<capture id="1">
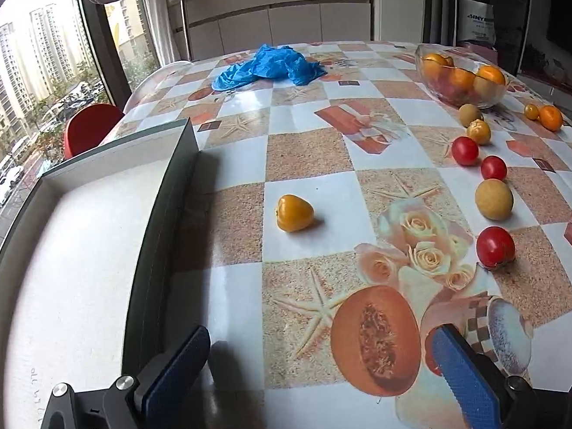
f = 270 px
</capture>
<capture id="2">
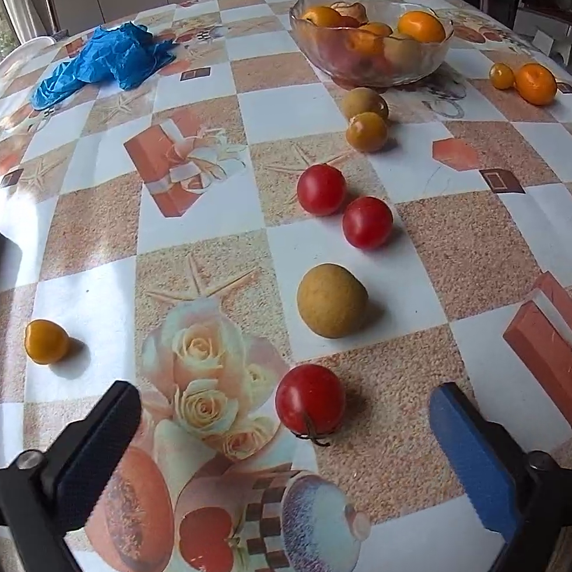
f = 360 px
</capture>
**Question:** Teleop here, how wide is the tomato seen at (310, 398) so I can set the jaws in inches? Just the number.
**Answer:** 0.9

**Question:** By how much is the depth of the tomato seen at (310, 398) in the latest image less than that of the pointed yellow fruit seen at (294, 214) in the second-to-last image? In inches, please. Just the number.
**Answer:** 1.4

